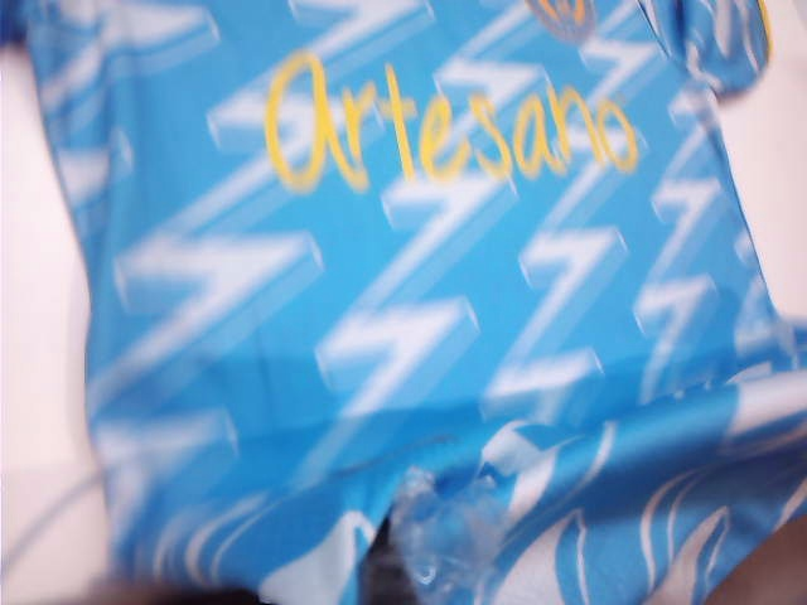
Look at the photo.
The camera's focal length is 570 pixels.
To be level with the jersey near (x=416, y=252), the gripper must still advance 8.8 in.
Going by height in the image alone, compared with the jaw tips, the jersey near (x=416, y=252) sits higher.
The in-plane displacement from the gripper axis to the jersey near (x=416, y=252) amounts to 0.3 in to the right and 1.9 in down.
